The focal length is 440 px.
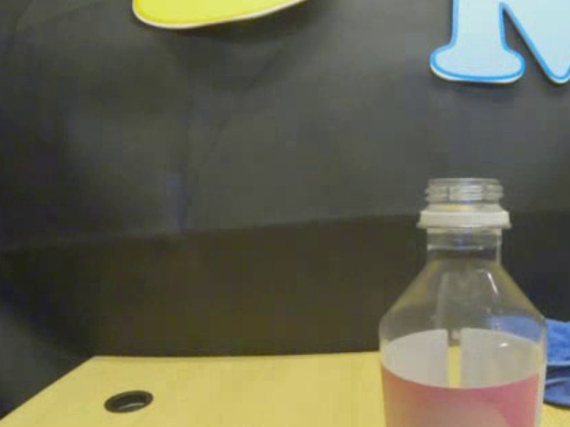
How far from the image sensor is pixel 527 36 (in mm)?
446

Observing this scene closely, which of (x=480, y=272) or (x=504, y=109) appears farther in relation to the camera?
(x=504, y=109)

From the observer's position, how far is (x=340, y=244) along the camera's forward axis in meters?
0.48

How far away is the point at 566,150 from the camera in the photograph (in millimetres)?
436

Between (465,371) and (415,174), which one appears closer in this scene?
(465,371)

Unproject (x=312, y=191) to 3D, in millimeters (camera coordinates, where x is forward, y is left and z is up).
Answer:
(488, -30, 28)

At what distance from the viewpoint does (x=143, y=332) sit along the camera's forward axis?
21.26 inches

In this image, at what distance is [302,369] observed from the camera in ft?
1.49

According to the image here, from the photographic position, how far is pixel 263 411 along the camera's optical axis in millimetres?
359

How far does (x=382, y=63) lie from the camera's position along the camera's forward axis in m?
0.48

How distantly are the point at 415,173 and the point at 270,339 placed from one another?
27.7 centimetres

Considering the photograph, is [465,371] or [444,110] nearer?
[465,371]

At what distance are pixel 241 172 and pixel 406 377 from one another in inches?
16.01

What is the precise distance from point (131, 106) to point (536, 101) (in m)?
0.50

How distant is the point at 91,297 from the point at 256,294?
242mm

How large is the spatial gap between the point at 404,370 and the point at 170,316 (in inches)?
17.83

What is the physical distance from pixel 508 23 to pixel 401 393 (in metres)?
0.53

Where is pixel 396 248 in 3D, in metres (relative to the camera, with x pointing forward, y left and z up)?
(0.471, -0.124, -0.044)

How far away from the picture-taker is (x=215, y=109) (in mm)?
512

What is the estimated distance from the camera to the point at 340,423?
1.041 feet

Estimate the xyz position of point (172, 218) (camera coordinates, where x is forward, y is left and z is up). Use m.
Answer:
(0.520, 0.139, -0.002)
